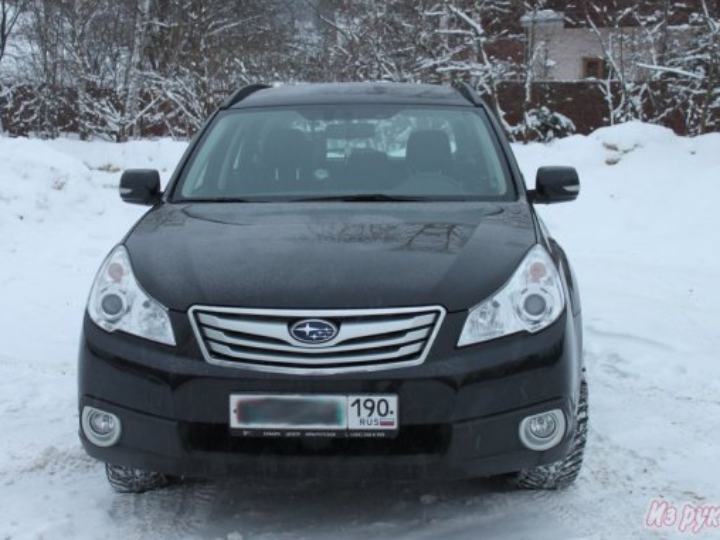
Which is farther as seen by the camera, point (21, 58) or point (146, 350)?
point (21, 58)

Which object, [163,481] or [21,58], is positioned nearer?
[163,481]

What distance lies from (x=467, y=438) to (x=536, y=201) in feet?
6.03

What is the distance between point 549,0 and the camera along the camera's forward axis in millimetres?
23183

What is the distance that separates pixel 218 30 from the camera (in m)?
20.7

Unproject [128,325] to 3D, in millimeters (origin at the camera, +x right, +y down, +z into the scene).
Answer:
(-782, 186, 3114)

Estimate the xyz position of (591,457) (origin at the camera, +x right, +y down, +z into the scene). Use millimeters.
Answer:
(972, 785, 3914)

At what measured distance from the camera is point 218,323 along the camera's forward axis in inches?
117

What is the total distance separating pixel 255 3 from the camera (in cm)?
2328

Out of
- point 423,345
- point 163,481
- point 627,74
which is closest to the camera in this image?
point 423,345

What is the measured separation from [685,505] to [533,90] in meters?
16.2

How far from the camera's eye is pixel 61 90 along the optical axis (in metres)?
18.8

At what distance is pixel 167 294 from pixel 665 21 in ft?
51.3

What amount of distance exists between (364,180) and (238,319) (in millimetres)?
1458

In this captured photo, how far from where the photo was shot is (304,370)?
2894mm

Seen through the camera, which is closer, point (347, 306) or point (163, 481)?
point (347, 306)

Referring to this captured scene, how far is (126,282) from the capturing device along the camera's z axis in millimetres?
3237

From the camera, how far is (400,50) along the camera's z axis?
57.2 ft

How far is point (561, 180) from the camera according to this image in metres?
4.32

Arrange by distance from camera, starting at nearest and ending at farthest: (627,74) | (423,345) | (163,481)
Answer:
(423,345) < (163,481) < (627,74)

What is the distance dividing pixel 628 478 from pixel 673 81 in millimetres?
13818

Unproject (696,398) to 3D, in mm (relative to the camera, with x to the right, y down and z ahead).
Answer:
(1727, 661, 4783)

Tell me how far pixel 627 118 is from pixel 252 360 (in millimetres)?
15160
